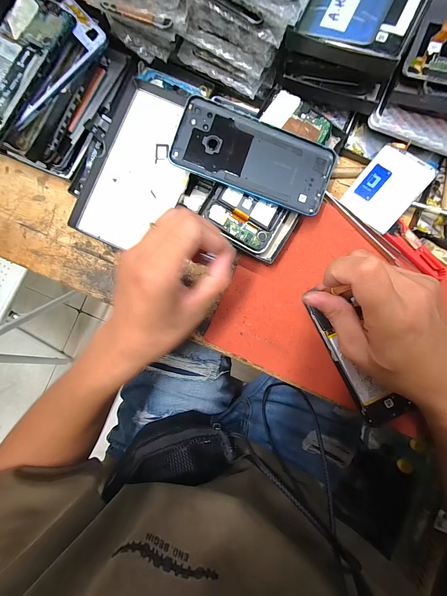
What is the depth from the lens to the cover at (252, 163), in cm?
26.8
